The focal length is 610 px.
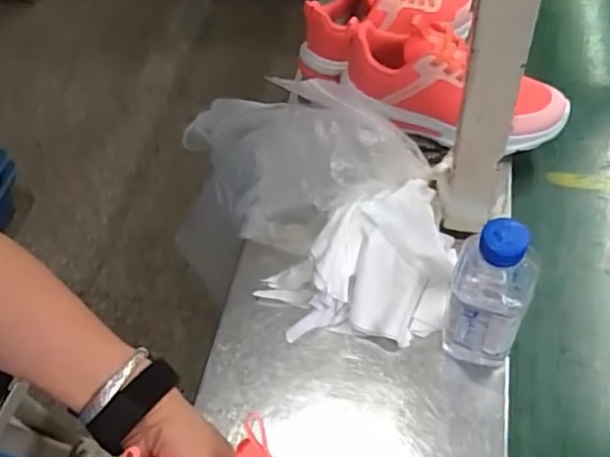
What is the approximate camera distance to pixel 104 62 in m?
1.854

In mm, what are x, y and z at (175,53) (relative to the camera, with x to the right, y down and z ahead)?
(-421, -569, 1987)

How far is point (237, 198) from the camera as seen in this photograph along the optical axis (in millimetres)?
683

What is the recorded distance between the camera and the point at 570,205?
25.76 inches

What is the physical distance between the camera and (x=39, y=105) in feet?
6.210

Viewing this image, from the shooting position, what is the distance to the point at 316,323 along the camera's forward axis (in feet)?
1.870

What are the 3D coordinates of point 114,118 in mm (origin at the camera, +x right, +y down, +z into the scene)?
(-552, -319, 1772)

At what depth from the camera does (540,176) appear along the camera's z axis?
0.679m

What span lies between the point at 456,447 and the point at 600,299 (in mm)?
212

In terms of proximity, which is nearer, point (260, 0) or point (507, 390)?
point (507, 390)

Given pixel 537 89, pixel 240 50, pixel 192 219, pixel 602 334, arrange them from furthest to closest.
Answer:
pixel 240 50 → pixel 192 219 → pixel 537 89 → pixel 602 334

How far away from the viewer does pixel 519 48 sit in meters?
0.429

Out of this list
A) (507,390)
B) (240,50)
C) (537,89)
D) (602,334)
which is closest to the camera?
(507,390)

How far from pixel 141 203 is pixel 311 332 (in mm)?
1200

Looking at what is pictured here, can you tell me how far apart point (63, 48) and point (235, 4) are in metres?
0.563

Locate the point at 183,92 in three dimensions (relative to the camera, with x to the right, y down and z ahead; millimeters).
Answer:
(-404, -451, 2028)

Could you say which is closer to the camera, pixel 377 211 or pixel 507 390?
pixel 507 390

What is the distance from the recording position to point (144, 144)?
1683mm

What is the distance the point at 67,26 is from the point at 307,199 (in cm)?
173.6

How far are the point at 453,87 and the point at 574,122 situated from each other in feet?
0.584

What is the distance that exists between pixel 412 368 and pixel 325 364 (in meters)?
0.077

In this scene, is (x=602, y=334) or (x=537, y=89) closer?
(x=602, y=334)

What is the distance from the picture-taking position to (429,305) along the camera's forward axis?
0.563 m
